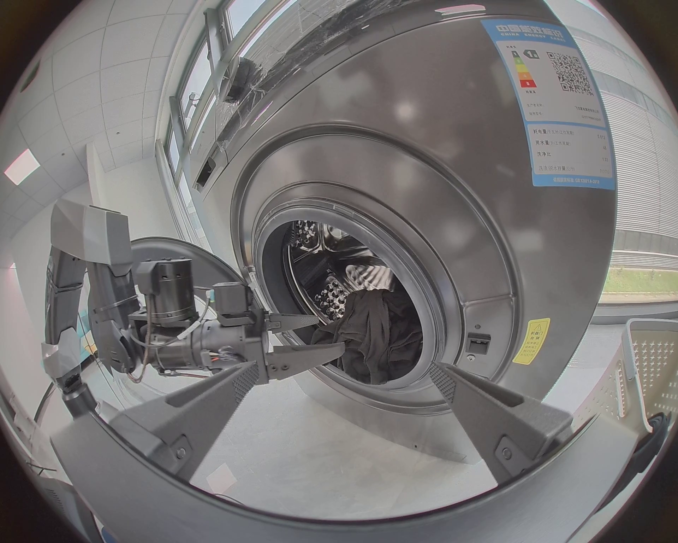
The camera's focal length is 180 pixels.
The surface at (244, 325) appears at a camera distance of eighteen centimetres.
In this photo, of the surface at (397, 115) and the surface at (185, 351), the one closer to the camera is the surface at (397, 115).
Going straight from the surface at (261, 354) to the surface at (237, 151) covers twenty-four centimetres.
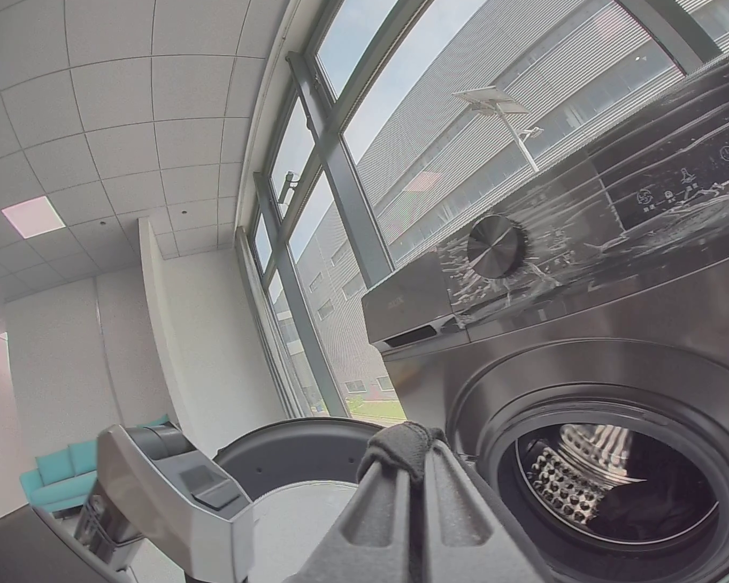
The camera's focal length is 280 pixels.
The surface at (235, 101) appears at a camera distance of one hundred ninety-two centimetres.
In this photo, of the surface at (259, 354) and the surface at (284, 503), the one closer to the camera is the surface at (284, 503).
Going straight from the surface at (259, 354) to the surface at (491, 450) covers three hundred fifty-three centimetres.
